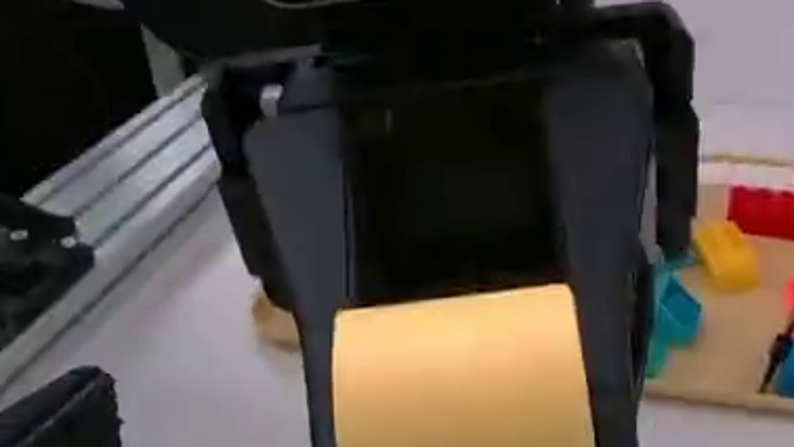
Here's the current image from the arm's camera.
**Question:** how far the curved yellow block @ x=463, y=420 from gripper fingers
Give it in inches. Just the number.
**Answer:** 0.3

